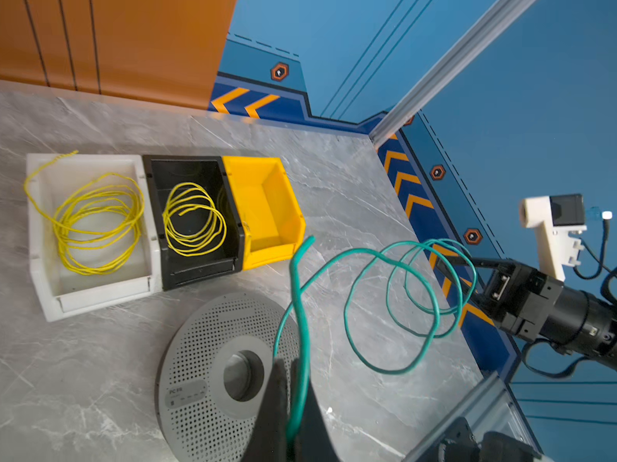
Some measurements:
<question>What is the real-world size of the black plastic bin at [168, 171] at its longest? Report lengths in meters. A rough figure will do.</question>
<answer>around 0.18m</answer>
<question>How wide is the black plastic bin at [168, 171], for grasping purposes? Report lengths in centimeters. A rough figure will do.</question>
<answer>around 12cm</answer>
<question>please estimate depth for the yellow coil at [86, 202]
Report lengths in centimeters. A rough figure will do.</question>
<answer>around 38cm</answer>
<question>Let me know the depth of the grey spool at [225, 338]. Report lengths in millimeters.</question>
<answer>around 341mm</answer>
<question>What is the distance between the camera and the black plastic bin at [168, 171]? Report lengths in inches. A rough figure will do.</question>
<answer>around 16in</answer>
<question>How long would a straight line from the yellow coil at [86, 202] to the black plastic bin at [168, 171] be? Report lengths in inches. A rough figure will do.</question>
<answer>around 5in</answer>
